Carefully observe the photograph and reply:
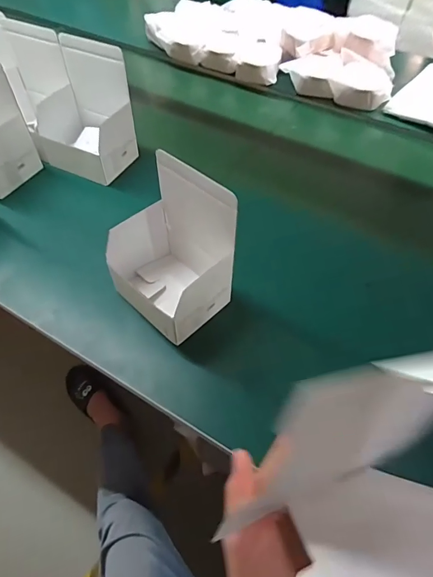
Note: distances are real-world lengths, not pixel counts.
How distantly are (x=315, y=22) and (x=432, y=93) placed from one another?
0.389m

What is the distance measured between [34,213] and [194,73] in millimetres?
679

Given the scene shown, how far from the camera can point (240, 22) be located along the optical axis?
112.6 centimetres

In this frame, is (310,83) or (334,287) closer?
(334,287)

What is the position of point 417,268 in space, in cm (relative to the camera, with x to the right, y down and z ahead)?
(36.6, -3.5, 71.6)

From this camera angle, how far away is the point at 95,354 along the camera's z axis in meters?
0.556

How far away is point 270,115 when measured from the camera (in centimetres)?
108.8

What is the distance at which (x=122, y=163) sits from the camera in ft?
2.547

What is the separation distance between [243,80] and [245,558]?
42.23 inches

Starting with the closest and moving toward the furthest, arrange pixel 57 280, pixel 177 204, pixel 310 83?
pixel 177 204
pixel 57 280
pixel 310 83

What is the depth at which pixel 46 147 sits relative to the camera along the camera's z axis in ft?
2.509

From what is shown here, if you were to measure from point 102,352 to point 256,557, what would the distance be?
1.179 ft

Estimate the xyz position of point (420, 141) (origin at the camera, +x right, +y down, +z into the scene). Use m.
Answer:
(0.486, -0.348, 0.947)

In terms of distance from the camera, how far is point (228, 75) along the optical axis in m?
1.068

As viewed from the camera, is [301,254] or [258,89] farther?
[258,89]

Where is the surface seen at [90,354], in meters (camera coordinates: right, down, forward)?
(-0.185, 0.098, 0.555)

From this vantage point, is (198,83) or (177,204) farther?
(198,83)

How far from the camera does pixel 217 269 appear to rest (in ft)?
1.705

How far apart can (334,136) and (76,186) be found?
2.232 feet

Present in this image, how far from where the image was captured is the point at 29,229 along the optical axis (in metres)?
0.698

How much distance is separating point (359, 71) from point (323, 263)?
20.78 inches

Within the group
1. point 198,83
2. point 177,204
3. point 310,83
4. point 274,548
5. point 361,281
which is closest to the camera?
point 274,548

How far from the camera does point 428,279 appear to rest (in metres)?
0.703
